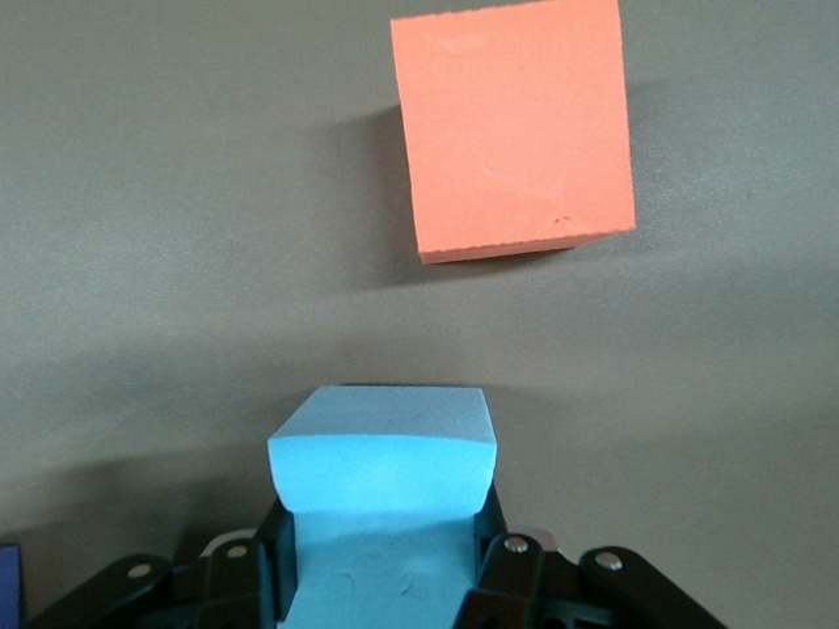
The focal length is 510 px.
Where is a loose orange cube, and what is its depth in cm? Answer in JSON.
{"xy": [514, 129], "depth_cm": 13.3}
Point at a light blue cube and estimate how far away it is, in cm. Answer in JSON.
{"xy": [382, 452], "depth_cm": 13.2}
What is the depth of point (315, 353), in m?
0.197
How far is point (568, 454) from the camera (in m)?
0.198
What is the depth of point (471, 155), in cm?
13.4
